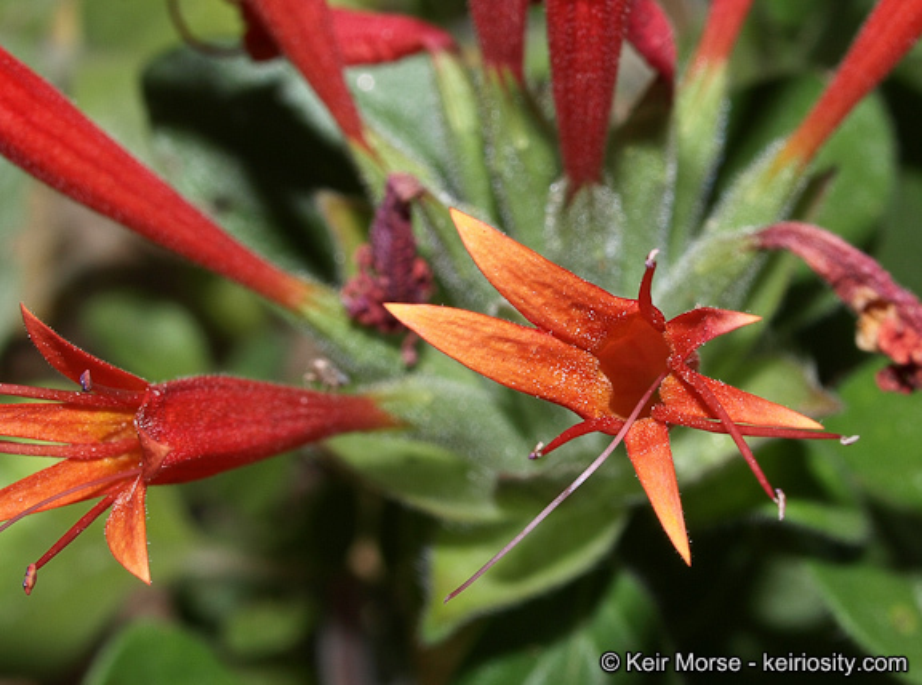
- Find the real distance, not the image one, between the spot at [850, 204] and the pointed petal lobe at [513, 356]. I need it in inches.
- 1.4 in
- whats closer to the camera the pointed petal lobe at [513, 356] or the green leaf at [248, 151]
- the pointed petal lobe
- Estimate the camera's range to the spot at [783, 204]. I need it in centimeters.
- 6.9 cm
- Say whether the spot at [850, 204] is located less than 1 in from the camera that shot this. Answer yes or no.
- no
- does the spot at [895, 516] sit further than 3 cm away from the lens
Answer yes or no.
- yes
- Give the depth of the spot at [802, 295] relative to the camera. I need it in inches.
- 3.2 in
